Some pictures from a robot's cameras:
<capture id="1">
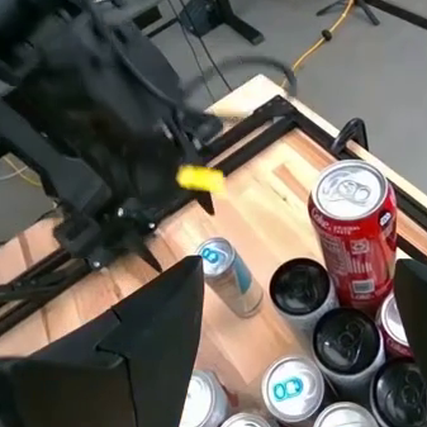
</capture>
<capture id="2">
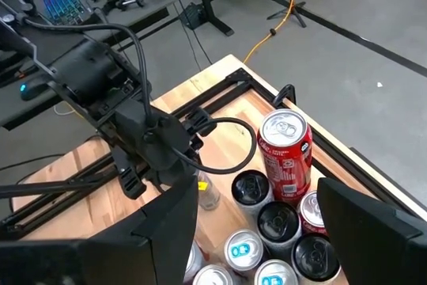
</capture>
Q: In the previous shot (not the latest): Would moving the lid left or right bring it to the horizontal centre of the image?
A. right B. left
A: B
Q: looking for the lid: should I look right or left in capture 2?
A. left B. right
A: B
